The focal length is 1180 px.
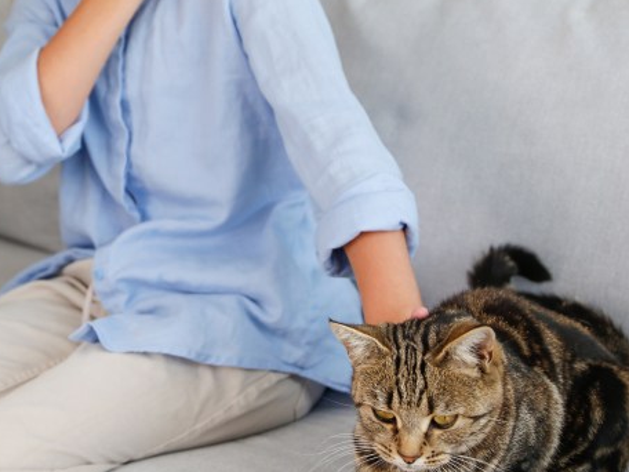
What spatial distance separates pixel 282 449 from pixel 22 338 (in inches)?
12.3

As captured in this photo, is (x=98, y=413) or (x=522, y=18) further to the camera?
(x=522, y=18)

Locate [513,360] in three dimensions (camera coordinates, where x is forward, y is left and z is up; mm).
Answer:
(1023, -172, -108)

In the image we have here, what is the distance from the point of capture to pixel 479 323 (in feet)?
3.31

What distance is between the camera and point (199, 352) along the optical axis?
47.0 inches

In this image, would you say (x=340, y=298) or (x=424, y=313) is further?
(x=340, y=298)

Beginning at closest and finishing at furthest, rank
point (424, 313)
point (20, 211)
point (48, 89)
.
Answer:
point (424, 313) → point (48, 89) → point (20, 211)

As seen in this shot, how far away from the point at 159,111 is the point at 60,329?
0.27m

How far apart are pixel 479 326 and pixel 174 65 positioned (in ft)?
1.72

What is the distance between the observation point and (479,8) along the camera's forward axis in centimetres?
140

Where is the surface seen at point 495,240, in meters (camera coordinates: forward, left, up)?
(1.33, -0.20, -0.01)

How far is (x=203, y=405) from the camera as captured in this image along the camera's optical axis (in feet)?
3.90

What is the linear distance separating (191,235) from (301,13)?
0.27m

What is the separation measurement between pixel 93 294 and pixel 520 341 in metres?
0.49

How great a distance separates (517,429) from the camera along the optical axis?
39.1 inches

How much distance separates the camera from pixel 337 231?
1.07 metres

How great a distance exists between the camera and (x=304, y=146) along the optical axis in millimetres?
1133

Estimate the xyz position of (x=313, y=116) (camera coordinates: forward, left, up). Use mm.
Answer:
(1128, 1, 115)

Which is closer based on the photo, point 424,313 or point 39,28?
point 424,313

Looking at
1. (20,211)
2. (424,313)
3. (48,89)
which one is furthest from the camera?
(20,211)

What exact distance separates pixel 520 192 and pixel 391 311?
1.05ft

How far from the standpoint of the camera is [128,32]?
1.32m

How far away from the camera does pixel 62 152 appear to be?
1254 mm
